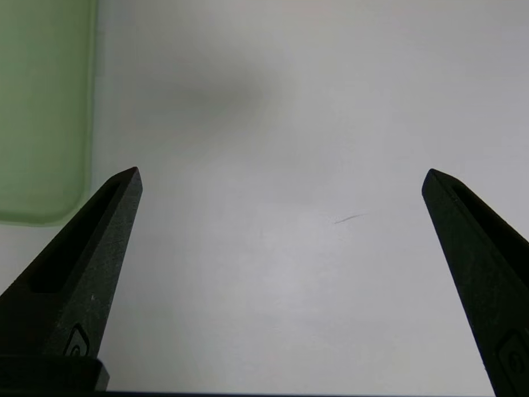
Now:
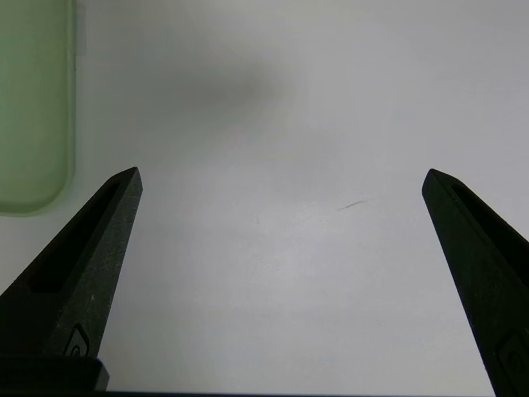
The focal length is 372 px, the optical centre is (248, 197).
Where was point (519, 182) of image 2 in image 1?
[508, 193]
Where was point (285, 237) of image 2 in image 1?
[285, 244]
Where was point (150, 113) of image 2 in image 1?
[157, 124]
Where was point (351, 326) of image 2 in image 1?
[348, 332]
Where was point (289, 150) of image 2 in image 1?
[290, 161]
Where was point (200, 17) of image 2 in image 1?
[206, 35]
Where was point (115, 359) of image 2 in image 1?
[119, 362]
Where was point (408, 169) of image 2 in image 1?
[403, 180]
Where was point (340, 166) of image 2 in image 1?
[337, 176]
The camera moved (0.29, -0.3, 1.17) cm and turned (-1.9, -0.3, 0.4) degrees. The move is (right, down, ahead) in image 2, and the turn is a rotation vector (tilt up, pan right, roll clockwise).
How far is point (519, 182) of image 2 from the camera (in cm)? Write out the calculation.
In image 1: (508, 193)
Lens distortion: small
With the camera's turn undone = (508, 193) rotated by (1.9, 0.3, -0.4) degrees = (511, 179)
Parallax in x = 511 - 519 = -8 px, too small to triangulate
Depth ~ 28.3 cm
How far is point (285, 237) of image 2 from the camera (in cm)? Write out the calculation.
In image 1: (285, 244)
Lens distortion: small
With the camera's turn undone = (285, 244) rotated by (1.9, 0.3, -0.4) degrees = (287, 231)
Parallax in y = 231 - 237 = -6 px, too small to triangulate
Depth ~ 27.7 cm
